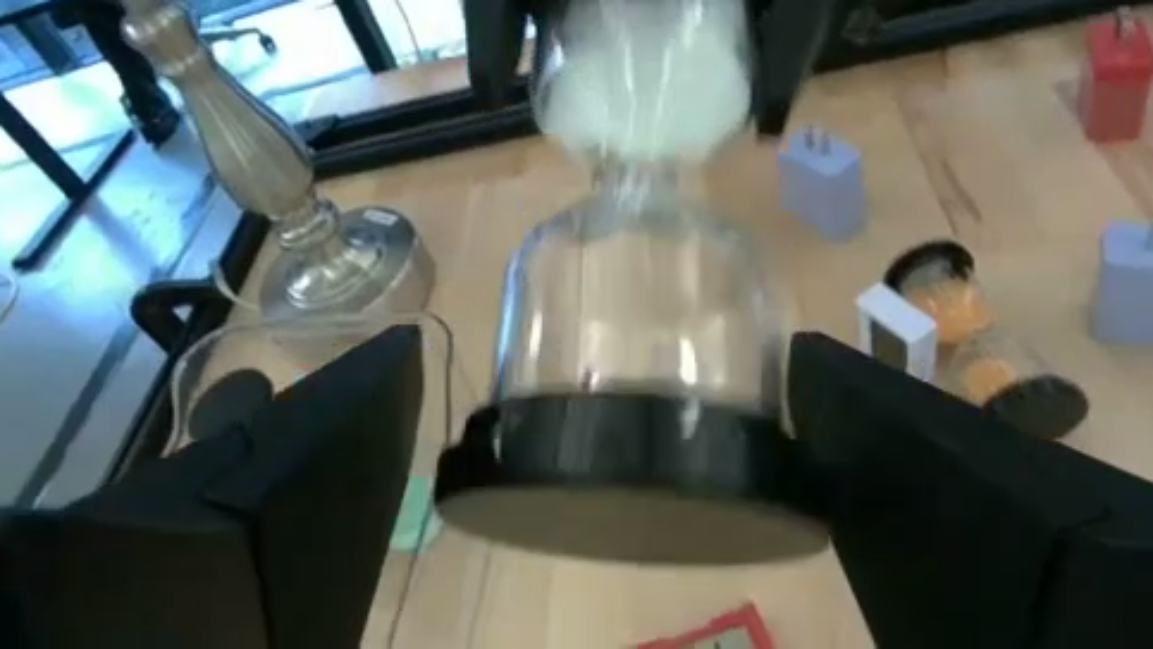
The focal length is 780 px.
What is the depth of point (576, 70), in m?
0.117
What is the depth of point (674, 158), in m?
0.115
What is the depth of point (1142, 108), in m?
0.446
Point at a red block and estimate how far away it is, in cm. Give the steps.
Pixel: (1120, 44)
Edge pixels: (1109, 141), (1126, 13)
Size in the image = sqrt((1126 - 1109)**2 + (141 - 13)**2) = 129 px
True size ~ 7.5 cm
Depth = focal length * true size / size in the image = 780 * 7.5 / 129 = 45.3 cm
